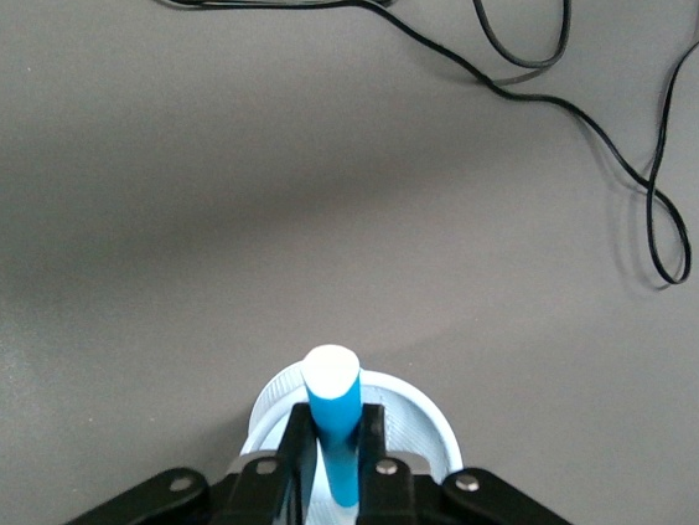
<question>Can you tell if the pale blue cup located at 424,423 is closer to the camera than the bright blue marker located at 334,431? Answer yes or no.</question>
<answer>No</answer>
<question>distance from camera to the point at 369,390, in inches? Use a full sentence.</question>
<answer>The range from the camera to the point at 369,390 is 7.3 inches.</answer>
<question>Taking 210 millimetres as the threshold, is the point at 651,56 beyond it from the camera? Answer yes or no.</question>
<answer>Yes</answer>
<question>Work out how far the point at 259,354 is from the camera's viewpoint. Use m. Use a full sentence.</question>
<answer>Along the camera's viewing axis, the point at 259,354 is 0.270 metres out.</answer>
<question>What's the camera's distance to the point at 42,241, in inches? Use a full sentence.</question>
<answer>Looking through the camera, the point at 42,241 is about 10.0 inches away.</answer>
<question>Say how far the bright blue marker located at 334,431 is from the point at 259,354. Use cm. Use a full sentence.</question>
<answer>The Euclidean distance from the bright blue marker located at 334,431 to the point at 259,354 measures 13.9 centimetres.</answer>
